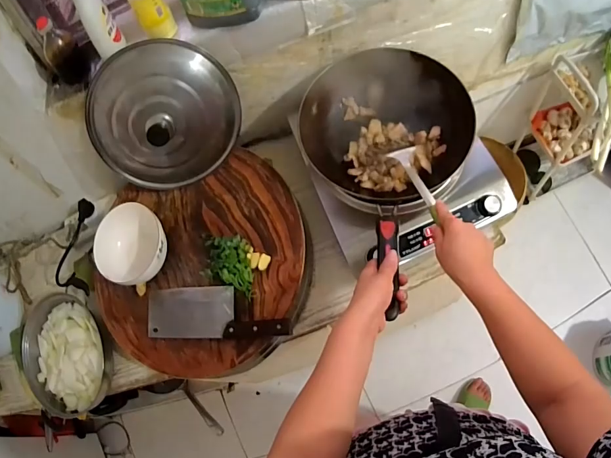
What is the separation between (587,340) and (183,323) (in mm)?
1302

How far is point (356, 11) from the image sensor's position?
2.117 ft

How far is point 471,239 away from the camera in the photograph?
1.659 feet

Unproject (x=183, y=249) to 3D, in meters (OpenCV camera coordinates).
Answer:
(-0.238, 0.043, 0.762)

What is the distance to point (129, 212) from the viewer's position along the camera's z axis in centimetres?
76.9

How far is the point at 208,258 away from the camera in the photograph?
2.413 ft

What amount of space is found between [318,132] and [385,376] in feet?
2.983

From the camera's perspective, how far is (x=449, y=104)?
27.59 inches

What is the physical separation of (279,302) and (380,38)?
1.743 ft

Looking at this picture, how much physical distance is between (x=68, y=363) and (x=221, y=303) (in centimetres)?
40.0

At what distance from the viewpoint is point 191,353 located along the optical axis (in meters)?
0.692

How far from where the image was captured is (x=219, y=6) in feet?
1.845

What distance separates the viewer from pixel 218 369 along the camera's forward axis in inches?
26.88

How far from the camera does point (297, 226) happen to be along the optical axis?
0.734 m

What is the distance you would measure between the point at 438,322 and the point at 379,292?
2.876ft

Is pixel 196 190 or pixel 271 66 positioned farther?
pixel 196 190

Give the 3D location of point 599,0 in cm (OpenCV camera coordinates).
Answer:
(75.3, -58.9, 72.4)

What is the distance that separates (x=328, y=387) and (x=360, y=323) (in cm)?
9.2

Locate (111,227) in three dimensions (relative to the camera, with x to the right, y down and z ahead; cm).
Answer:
(-38.5, 0.9, 73.9)
